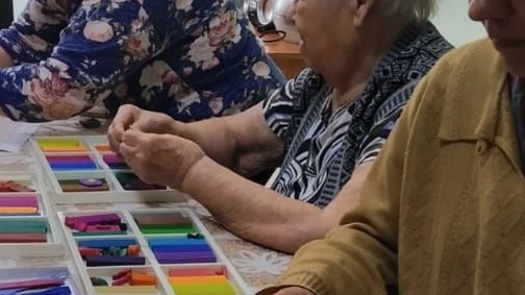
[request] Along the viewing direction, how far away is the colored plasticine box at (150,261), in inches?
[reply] 62.5 in
